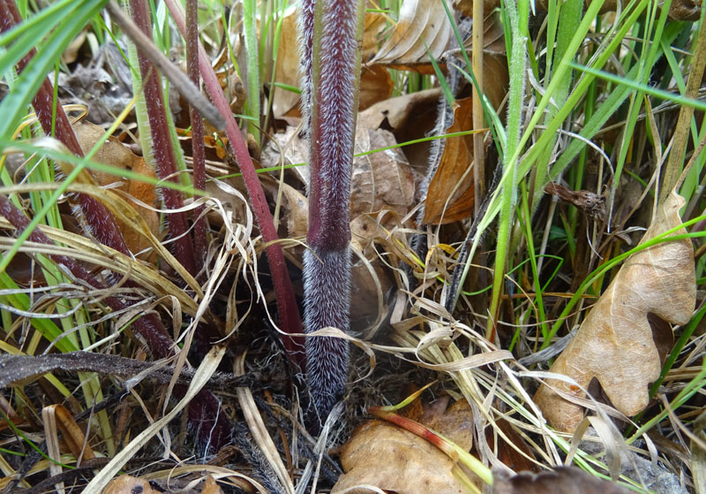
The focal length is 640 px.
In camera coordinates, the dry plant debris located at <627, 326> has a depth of 18.5 cm.
